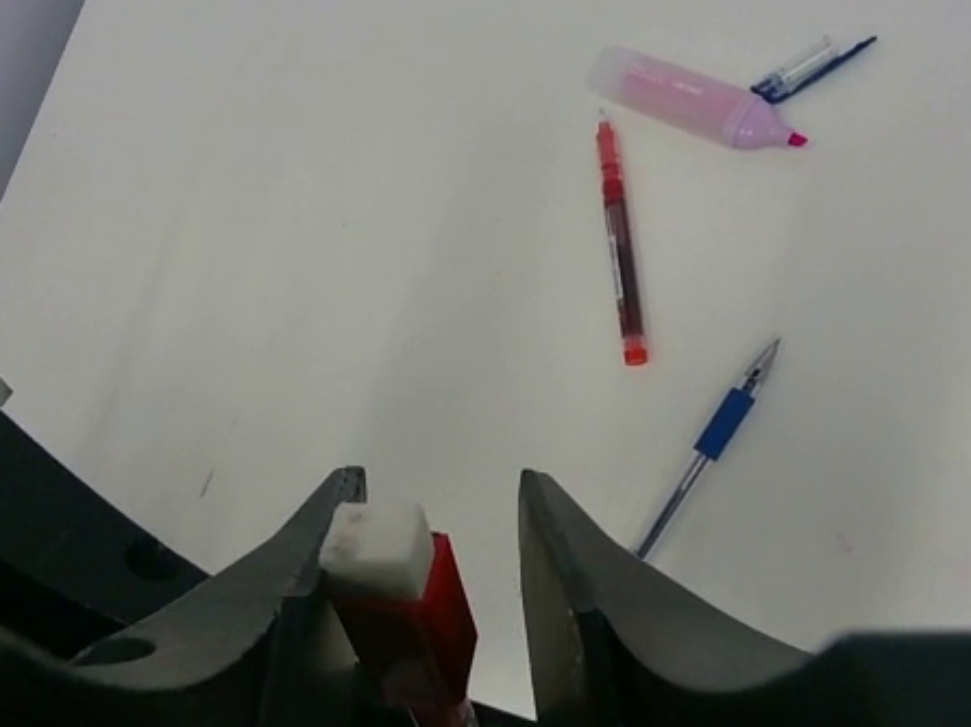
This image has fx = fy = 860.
Q1. Would the pink pen located at x=710, y=109 be on the right or left hand side of a person facing the camera head-on?
A1. left

Q2. The pink pen located at x=710, y=109 should sit in the middle of the final image. Trimming is not allowed, only adding canvas: which side, right or left?
A2. right

